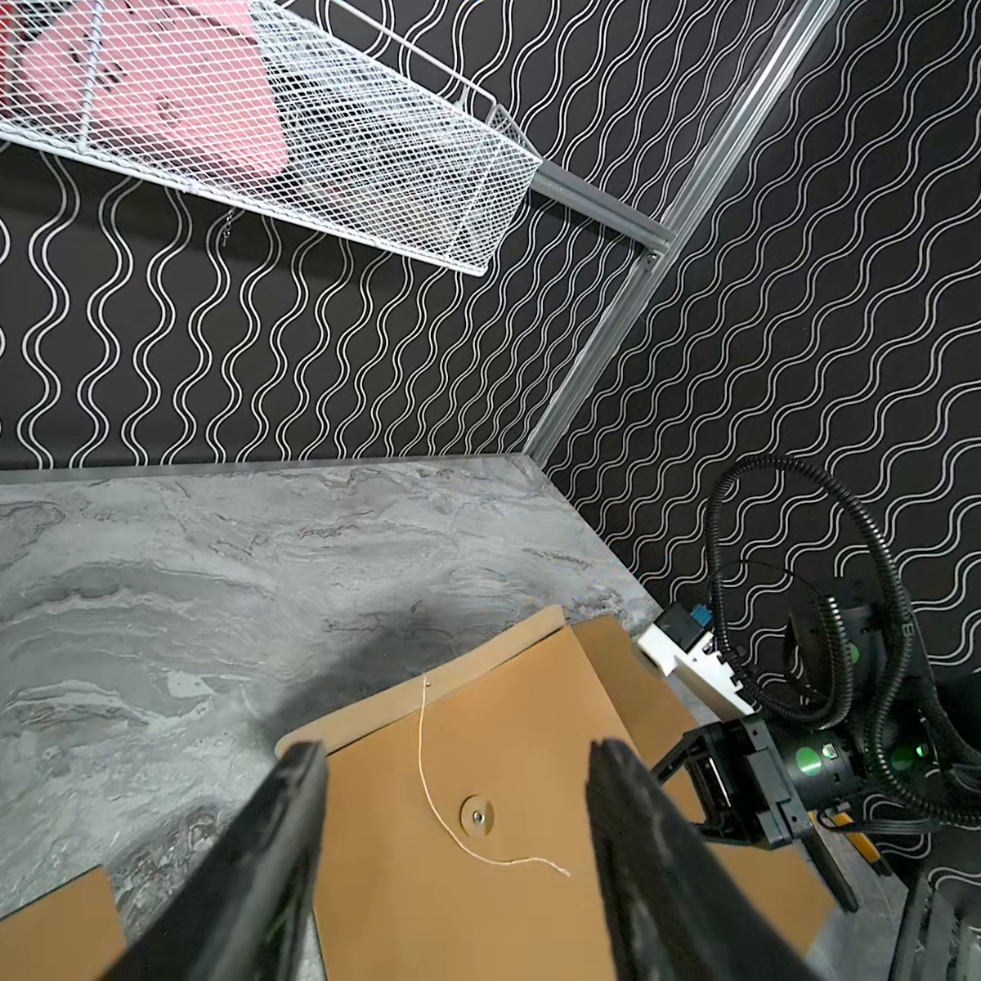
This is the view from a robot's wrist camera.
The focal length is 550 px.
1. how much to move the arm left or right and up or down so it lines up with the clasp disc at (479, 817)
1.1 centimetres to the right; 29.5 centimetres down
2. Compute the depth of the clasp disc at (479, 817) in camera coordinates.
38.7 centimetres
